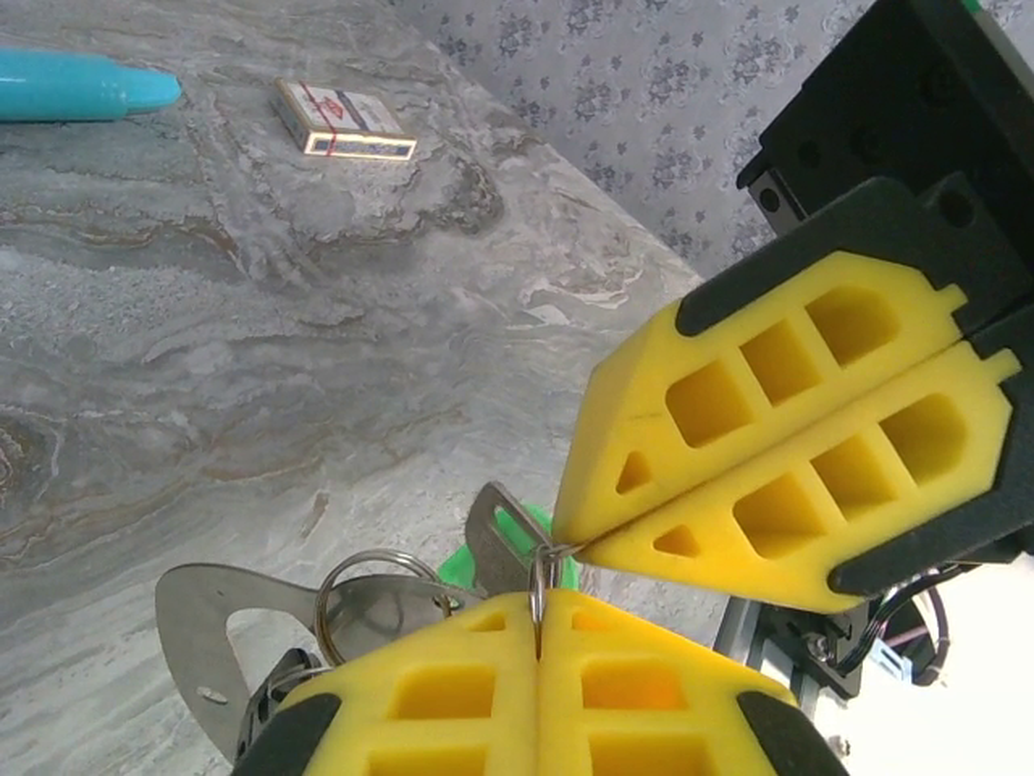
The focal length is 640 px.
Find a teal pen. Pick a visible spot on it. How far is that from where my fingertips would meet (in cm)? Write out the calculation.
Where the fingertips would meet: at (533, 627), depth ≈ 9.3 cm
Teal pen: at (44, 84), depth ≈ 31.6 cm
Forward = object depth − fingertip depth = 31.6 − 9.3 = 22.3 cm
Right of the fingertips ≈ -24.3 cm
Down from the fingertips ≈ -18.8 cm
Distance = √(forward² + right² + down²) = √(22.3² + (-24.3)² + (-18.8)²) = 38.0 cm
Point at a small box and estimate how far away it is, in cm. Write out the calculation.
Position in the image: (332, 122)
Edges: (279, 113), (414, 138)
Span in pixels = √((414 − 279)² + (138 − 113)²) = 137 px
Physical span ≈ 9.6 cm
Depth = focal length × physical span / span in pixels = 640 × 9.6 / 137 = 44.8 cm
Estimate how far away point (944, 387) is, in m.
0.088
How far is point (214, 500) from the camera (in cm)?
25.8
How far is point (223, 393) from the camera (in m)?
0.290
